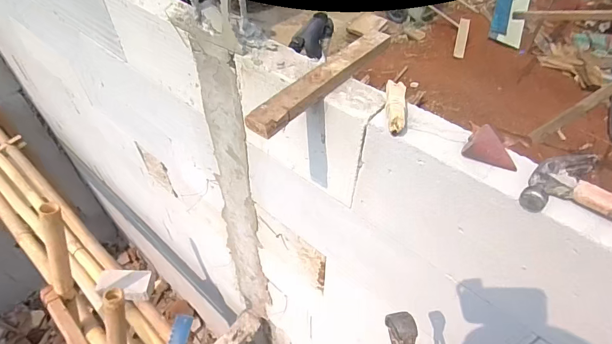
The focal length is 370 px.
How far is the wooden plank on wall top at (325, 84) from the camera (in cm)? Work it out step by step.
Edges: (251, 131), (384, 32)
Actual span ≈ 24.1 cm
Span in the image = √((384 − 251)² + (131 − 32)²) = 166 px
Depth = focal length × actual span / span in the image = 370 × 24.1 / 166 = 53.7 cm
